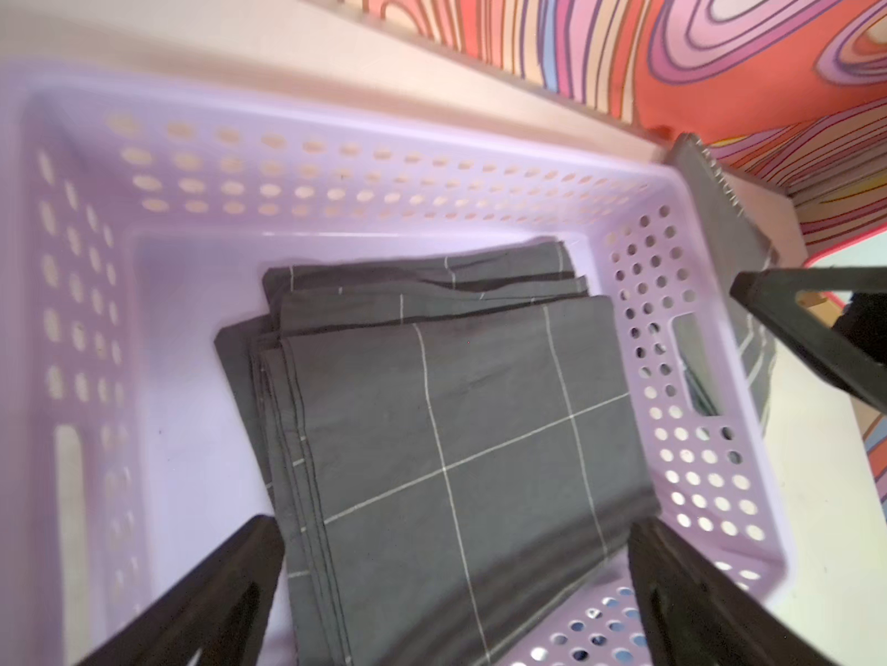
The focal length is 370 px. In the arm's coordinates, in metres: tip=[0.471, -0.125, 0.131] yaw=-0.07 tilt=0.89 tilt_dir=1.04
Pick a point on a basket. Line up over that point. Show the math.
Basket: pixel (139, 188)
Where the gripper would land: (356, 499)
Error right in the image ≈ -0.100 m
Error up in the image ≈ 0.113 m
Image right, in the arm's axes = (cos(yaw), sin(yaw)) = (cos(-0.07), sin(-0.07)) = (0.998, -0.070)
Image up, in the arm's axes = (-sin(yaw), cos(yaw)) = (0.070, 0.998)
Move = error right × image right + error up × image up = -0.100 × (0.998, -0.070) + 0.113 × (0.070, 0.998) = (-0.092, 0.120) m
Goal = tip + move = (0.471, -0.125) + (-0.092, 0.120) = (0.379, -0.005) m
Length of the move = √((-0.092)² + 0.120²) = 0.151 m
Lined up to begin with (within 0.02 m)? 0.151 ≥ 0.02, so no
